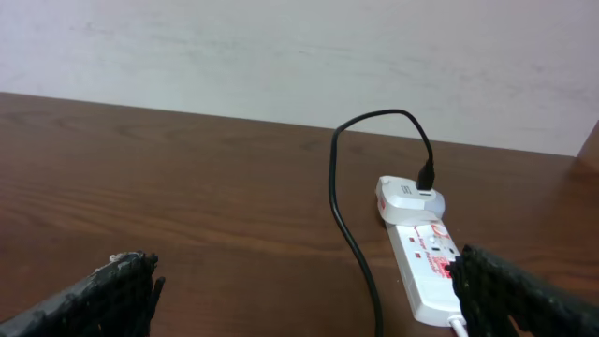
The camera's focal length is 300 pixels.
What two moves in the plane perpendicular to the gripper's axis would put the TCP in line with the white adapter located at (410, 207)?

right: 12.1 centimetres, then down: 10.4 centimetres

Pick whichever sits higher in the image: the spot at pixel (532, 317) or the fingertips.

the fingertips

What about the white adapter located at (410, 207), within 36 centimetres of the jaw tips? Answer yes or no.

yes

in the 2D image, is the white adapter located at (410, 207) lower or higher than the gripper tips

higher

